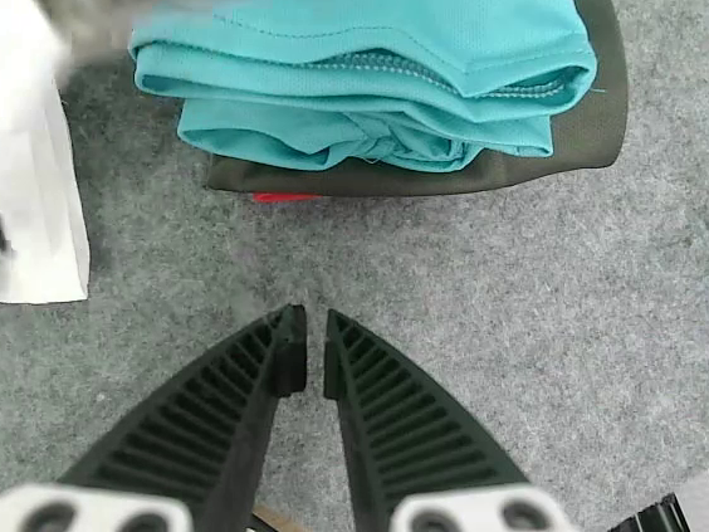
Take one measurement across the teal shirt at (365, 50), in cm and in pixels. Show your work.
Physical size: about 14.3 cm
Edges: (131, 50), (591, 50)
Size in the image = 591 - 131 = 460 px
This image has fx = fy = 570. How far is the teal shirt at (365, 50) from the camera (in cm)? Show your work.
Depth = focal length * physical size / size in the image = 570 * 14.3 / 460 = 17.7 cm
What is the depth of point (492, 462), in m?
0.09
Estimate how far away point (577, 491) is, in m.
0.25
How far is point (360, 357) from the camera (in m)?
0.12
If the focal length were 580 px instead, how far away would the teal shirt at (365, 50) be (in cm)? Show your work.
Depth = focal length * physical size / size in the image = 580 * 14.3 / 460 = 18.0 cm
